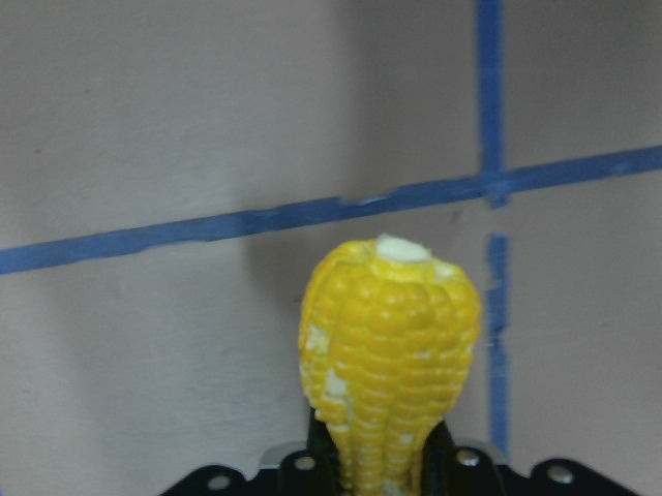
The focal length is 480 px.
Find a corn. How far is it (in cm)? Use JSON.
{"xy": [389, 330], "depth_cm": 11.7}
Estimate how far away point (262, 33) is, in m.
0.19
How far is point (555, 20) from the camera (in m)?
0.20
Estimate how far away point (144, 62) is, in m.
0.19
